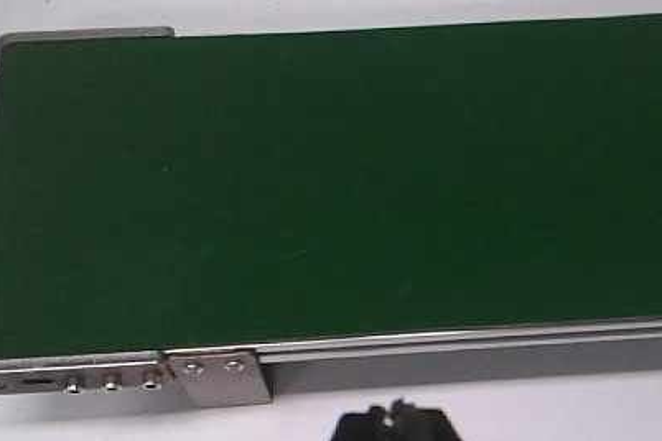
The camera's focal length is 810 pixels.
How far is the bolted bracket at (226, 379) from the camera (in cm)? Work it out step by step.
Physical size ~ 3.6 cm
Edge pixels: (175, 379), (264, 379)
Size in the image = 264 - 175 = 89 px
Depth = focal length * physical size / size in the image = 810 * 3.6 / 89 = 32.8 cm
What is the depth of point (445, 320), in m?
0.31
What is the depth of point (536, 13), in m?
0.47
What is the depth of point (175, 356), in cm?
30.6
